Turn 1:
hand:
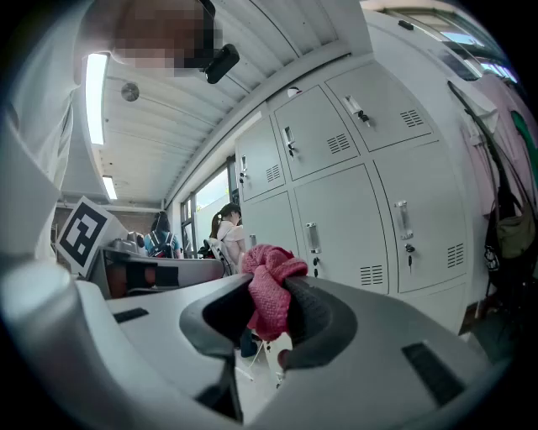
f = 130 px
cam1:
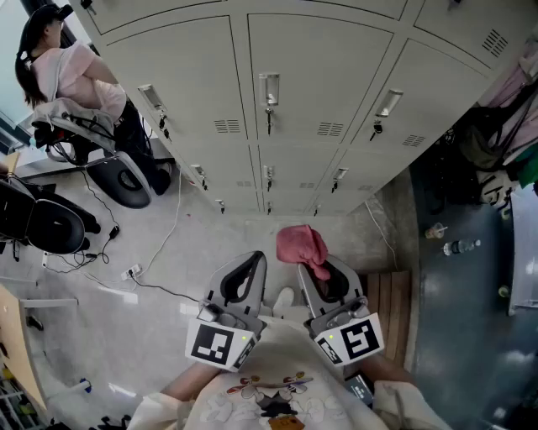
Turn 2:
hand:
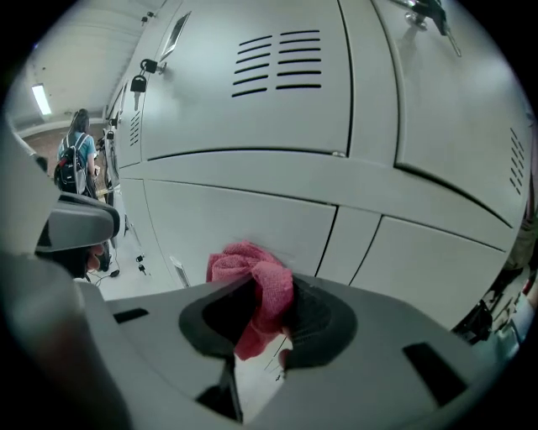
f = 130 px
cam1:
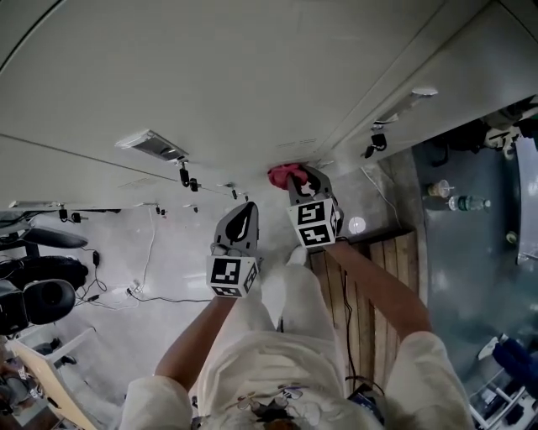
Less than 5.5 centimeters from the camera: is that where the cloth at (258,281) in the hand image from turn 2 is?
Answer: No.
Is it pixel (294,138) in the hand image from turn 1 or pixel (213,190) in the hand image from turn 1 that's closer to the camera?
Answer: Pixel (294,138) in the hand image from turn 1.
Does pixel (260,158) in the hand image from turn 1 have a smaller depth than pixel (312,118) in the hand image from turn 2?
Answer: No.
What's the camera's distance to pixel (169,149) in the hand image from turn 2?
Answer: Roughly 11.8 centimeters.
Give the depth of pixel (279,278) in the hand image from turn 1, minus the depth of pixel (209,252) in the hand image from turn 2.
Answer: -5.2 centimeters.
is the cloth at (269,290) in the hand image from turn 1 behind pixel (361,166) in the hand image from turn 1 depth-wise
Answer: No.
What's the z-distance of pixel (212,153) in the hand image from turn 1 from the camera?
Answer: Roughly 182.9 centimeters.
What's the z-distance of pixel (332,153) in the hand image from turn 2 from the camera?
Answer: Roughly 6.8 centimeters.
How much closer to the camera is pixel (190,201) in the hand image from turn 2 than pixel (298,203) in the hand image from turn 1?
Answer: 34.5 centimeters.
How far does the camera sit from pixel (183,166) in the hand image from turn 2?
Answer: Roughly 11.7 centimeters.
